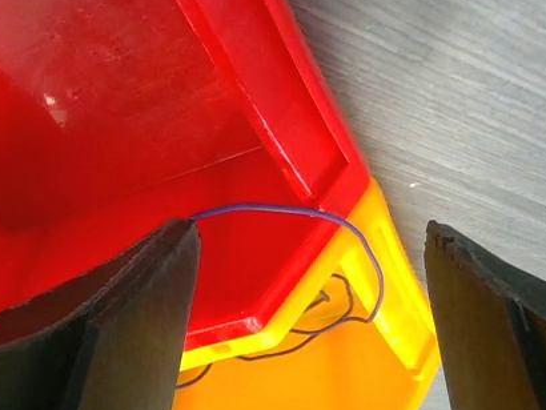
The gripper backs away from the red bin at <105, 72> by moving to the right.
In this photo, the way the red bin at <105, 72> must go, left or right, to reach the yellow plastic bin at <325, 409> is right.
Vertical direction of the yellow plastic bin at <325, 409> from the red bin at <105, 72> in the frame: down
